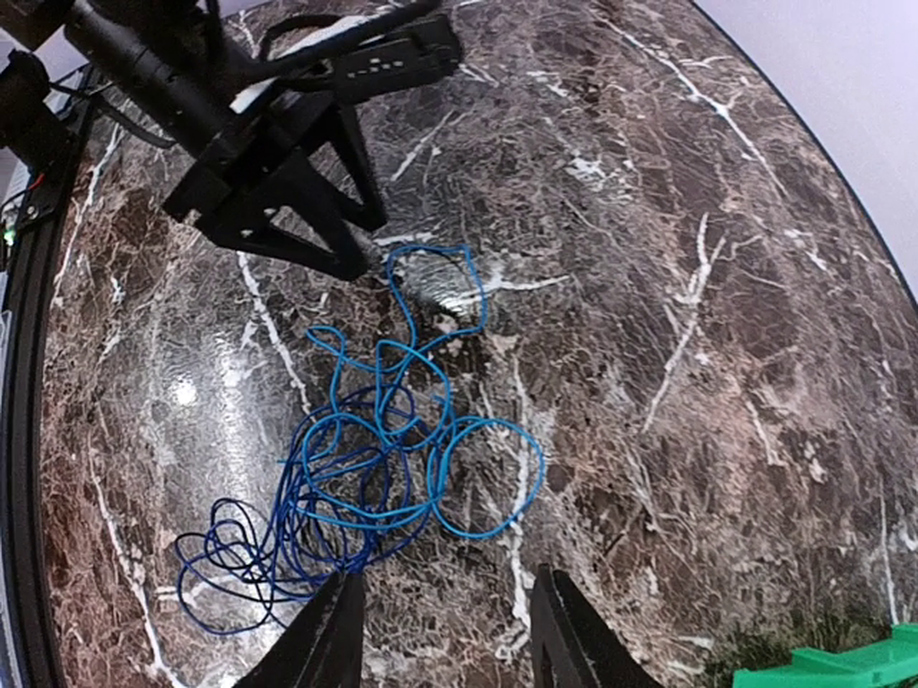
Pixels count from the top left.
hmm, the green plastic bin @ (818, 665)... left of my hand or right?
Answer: Right
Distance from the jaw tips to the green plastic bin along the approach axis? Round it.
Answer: 2 centimetres
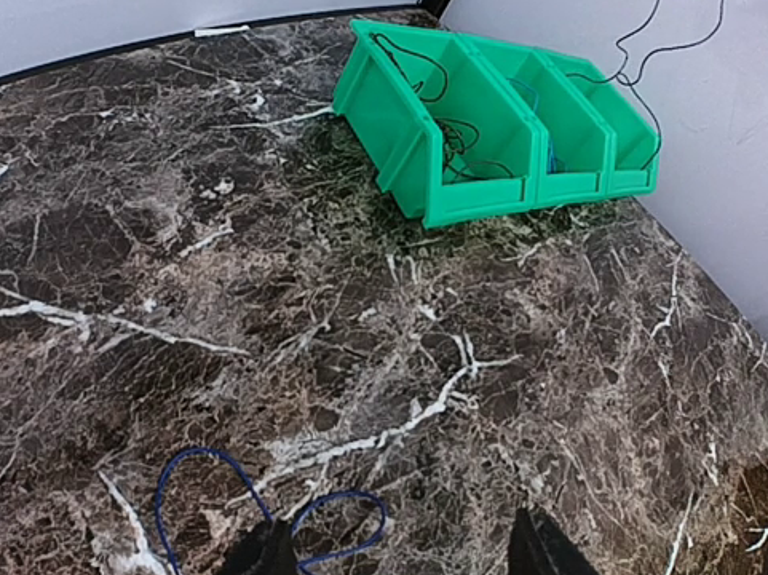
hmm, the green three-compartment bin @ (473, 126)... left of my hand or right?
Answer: Right
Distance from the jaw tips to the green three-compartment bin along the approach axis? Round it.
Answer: 42 centimetres
